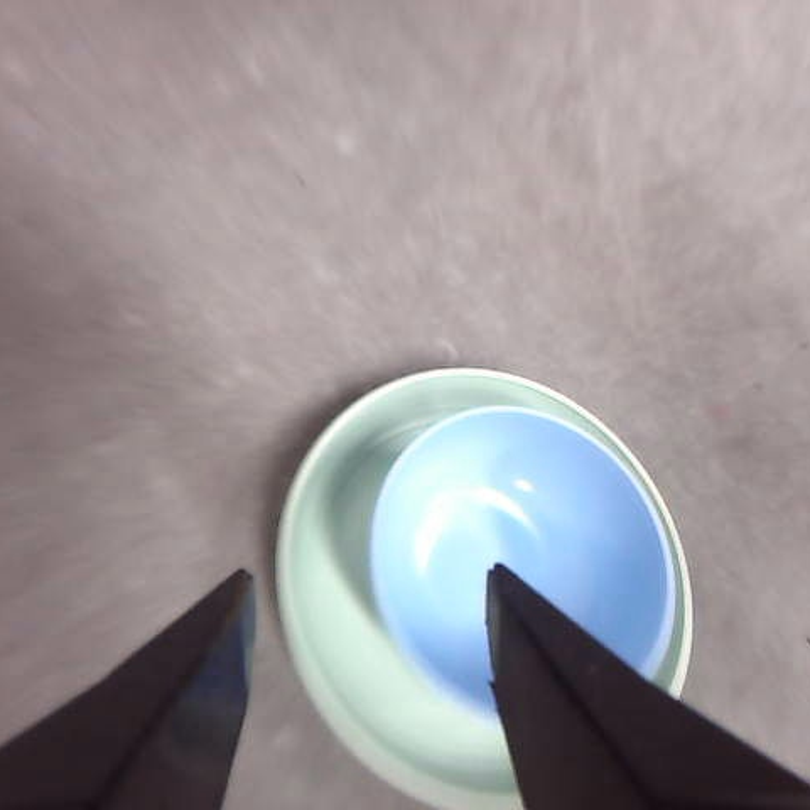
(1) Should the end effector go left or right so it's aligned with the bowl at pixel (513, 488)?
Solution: right
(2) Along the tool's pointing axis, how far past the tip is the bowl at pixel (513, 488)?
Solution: 24.2 centimetres
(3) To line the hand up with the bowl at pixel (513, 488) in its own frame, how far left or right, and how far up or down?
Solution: right: 7.0 centimetres, then down: 10.3 centimetres
